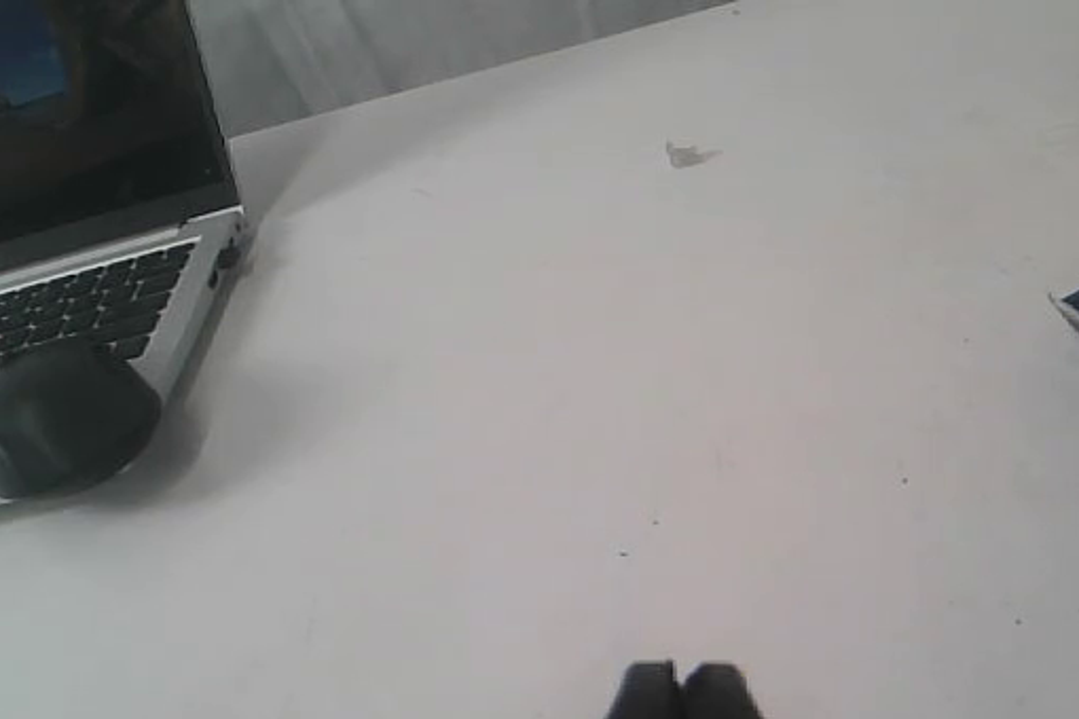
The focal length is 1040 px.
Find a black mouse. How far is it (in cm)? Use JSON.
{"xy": [70, 413], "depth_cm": 41.4}
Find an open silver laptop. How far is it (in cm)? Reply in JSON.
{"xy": [92, 214], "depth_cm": 60.4}
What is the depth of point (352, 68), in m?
0.776
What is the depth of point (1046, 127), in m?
0.479
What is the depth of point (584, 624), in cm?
31.7
